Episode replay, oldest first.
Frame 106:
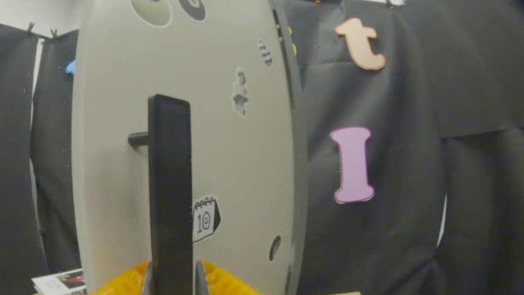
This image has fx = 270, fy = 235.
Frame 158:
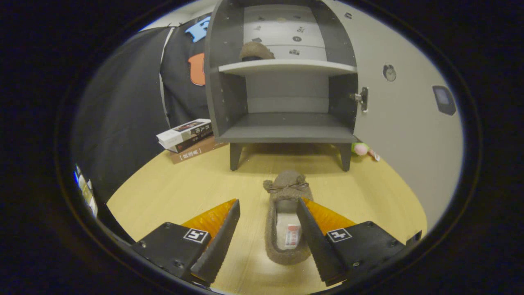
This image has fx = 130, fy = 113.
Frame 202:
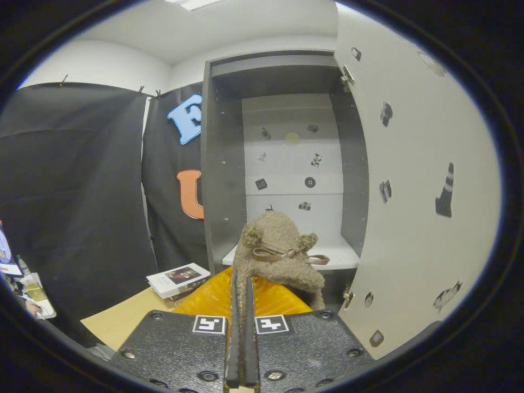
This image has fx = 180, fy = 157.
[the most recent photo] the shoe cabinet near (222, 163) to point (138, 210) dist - 82.0 cm
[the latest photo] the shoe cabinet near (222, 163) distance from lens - 45.3 cm
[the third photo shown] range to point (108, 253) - 66.8 cm
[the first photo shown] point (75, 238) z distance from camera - 88.7 cm
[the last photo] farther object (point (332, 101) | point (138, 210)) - point (138, 210)
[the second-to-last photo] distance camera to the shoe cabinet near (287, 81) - 49.2 cm
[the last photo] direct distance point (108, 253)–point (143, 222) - 34.2 cm
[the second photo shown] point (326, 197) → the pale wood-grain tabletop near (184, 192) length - 36.1 cm
